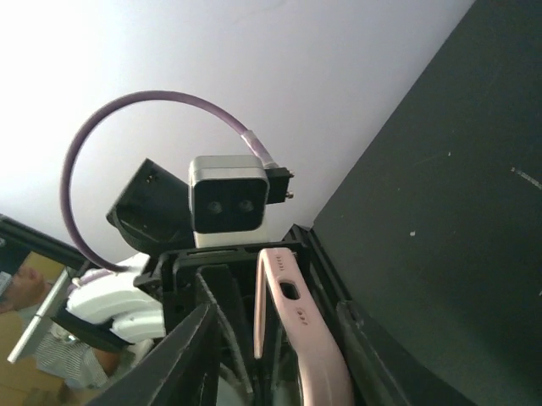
depth from camera for the case at (318, 356)
A rough figure will do. Say it as you would aloud.
eight centimetres
ok so pixel (129, 320) and pixel (300, 234), which one is further away from the camera in this shot
pixel (300, 234)
How much distance separates the camera from pixel (51, 133)? A rough figure will do. Say it as you would aloud.
sixty-one centimetres
How far back from the lens is pixel (183, 86)? A rough figure will do. Say it as you would aloud.
sixty-one centimetres
Is it more than 100 centimetres from the camera to pixel (337, 56)?
no
